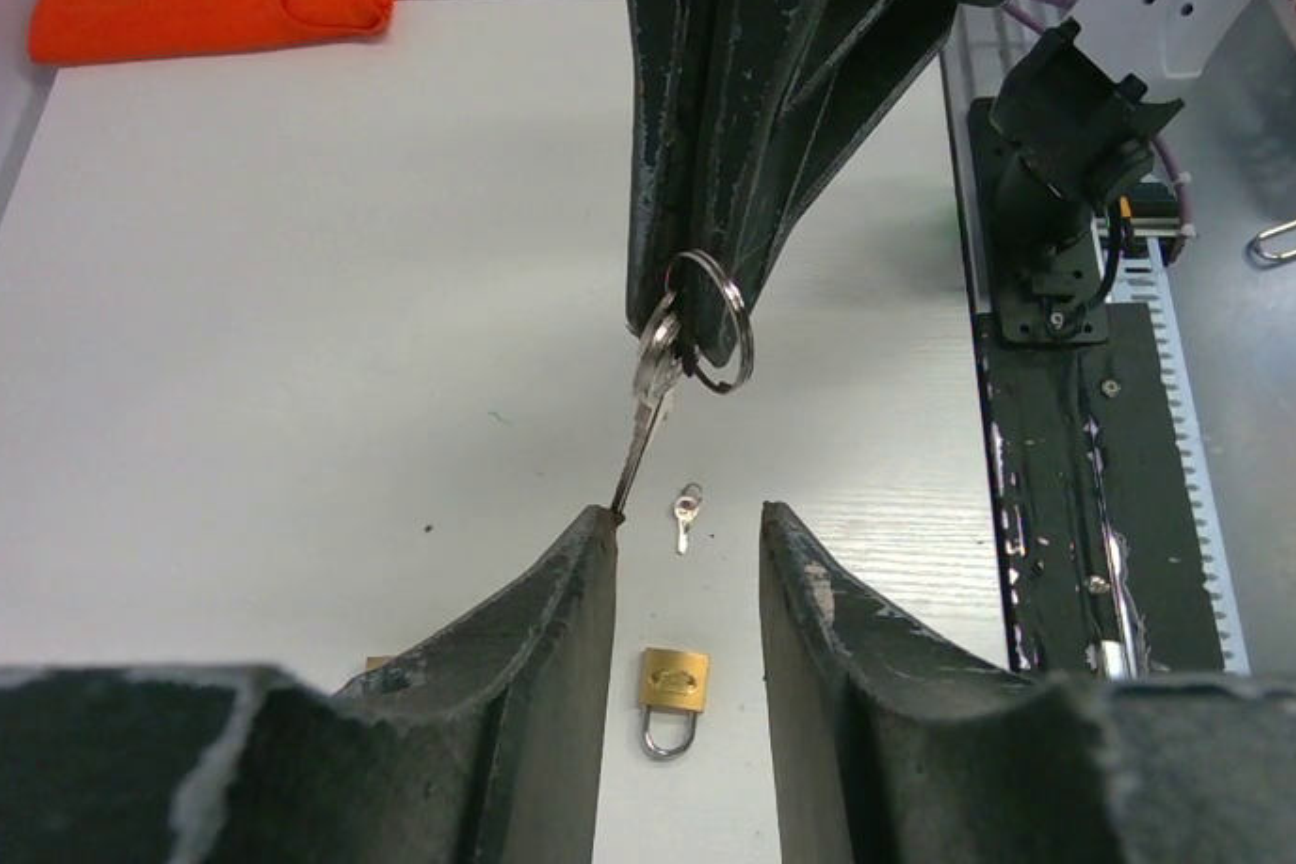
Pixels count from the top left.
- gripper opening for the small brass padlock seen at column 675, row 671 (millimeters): 34
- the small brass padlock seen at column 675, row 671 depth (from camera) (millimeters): 458
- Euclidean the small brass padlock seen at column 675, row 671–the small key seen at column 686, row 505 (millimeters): 99
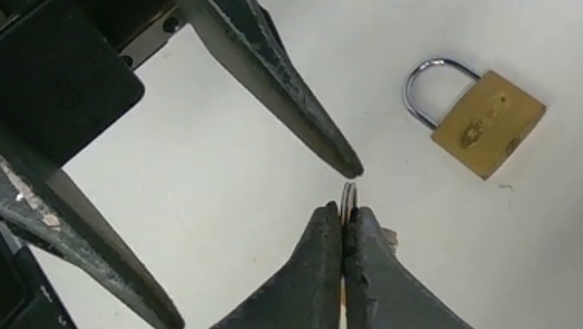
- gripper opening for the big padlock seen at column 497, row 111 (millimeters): 63
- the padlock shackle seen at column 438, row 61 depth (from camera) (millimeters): 512
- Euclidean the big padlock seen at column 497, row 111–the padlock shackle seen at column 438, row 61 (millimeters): 71
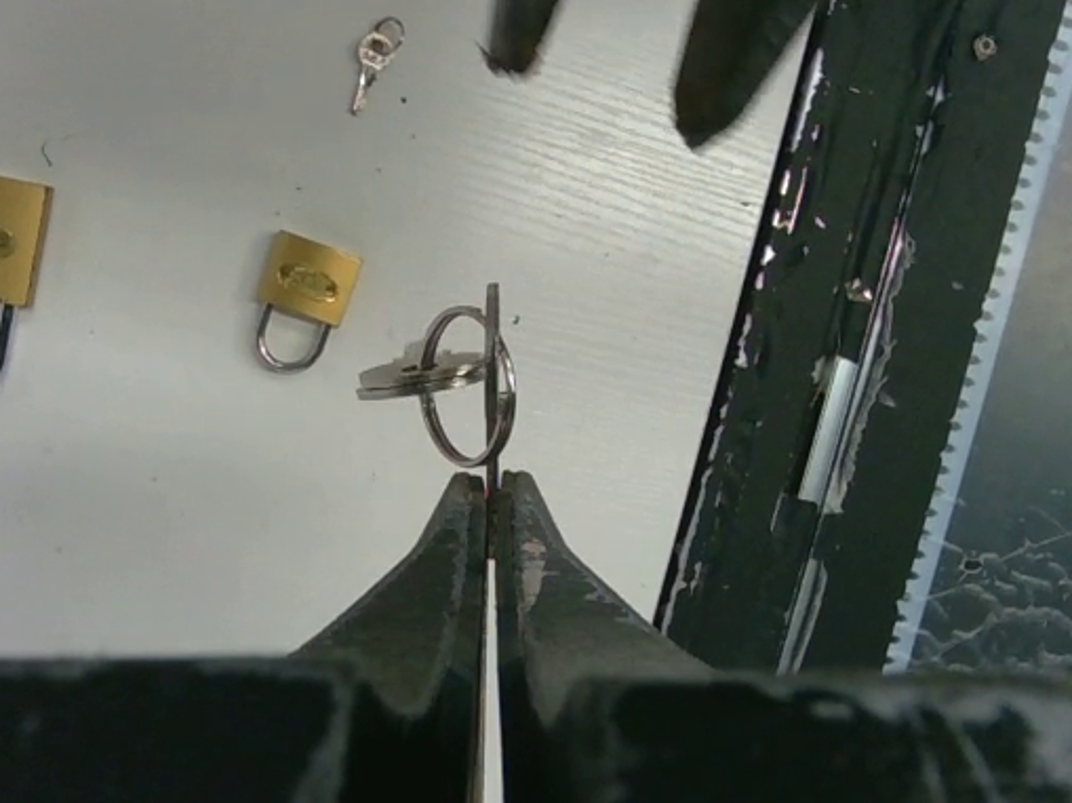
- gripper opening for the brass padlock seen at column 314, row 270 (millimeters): 37
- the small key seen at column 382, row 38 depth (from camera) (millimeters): 387
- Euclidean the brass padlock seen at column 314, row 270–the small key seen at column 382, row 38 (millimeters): 103
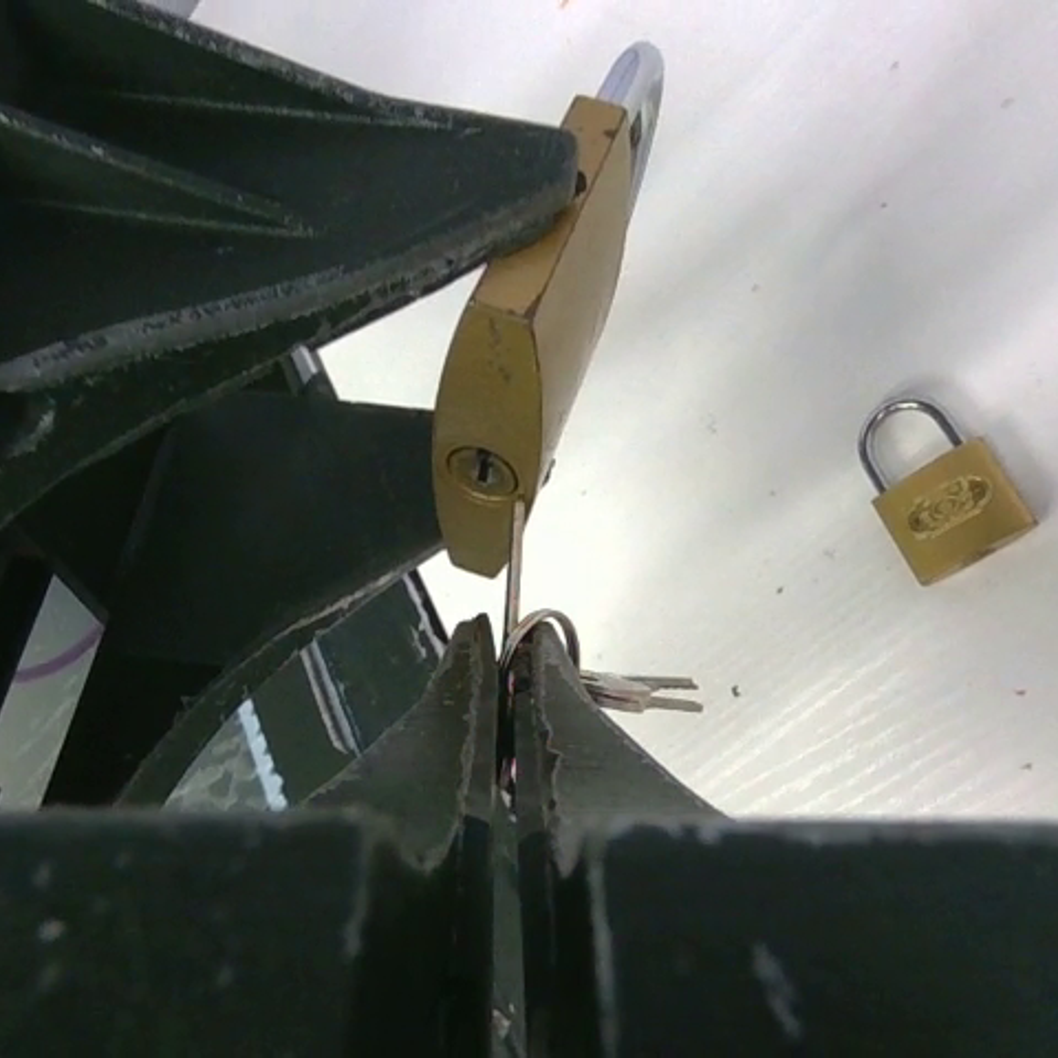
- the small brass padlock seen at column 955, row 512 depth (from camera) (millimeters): 283
